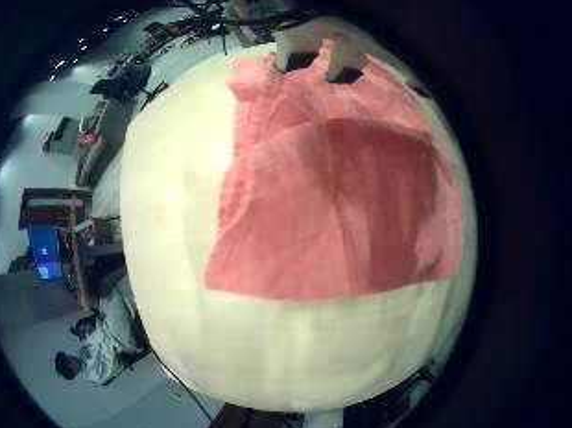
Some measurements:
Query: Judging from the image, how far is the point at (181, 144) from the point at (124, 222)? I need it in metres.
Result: 0.214 m
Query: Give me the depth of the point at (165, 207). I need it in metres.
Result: 0.151 m
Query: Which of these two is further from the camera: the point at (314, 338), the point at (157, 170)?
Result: The point at (157, 170)
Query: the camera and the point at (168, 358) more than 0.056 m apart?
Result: Yep
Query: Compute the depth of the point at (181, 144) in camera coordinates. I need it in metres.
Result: 0.163 m
